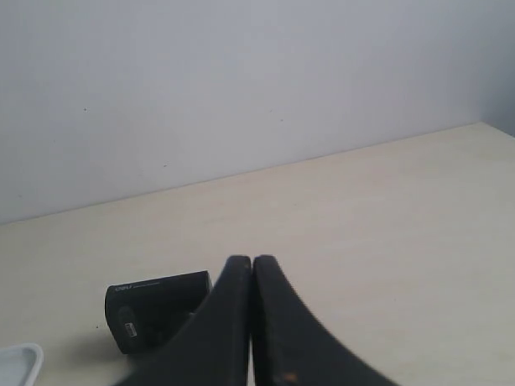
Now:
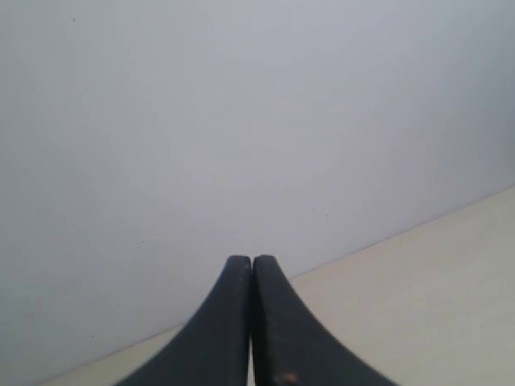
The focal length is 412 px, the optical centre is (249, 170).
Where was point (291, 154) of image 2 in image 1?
[258, 46]
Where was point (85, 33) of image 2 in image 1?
out of view
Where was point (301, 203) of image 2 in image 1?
[257, 101]
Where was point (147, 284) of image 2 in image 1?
[81, 154]
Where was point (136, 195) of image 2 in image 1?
[79, 55]
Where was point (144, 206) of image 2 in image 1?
[88, 69]
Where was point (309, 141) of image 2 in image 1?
[280, 35]
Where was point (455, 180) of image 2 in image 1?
[410, 108]
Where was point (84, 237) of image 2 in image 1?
[15, 89]
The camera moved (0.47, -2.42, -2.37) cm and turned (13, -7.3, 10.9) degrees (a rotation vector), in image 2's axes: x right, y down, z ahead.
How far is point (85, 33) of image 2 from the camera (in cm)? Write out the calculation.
Same point in image 1: out of view, so can't triangulate
Depth by eye: about 58.2 cm
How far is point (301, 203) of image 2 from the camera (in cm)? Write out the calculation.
Same point in image 1: (257, 101)
Lens distortion: small
Corrected for the turn = (257, 101) rotated by (-13, 7.3, -10.9) degrees = (305, 189)
Shift in y = 189 - 203 = -14 px
Pixels from centre = 189 - 170 = 19 px
Depth = (focal length * move down - pixels from centre * move ahead) / shift = (412 * (-2.42) - 19 * (-2.37)) / (-14) = (-997.04 - (-45.03)) / (-14) = -952.01 / (-14) = 68.0 cm
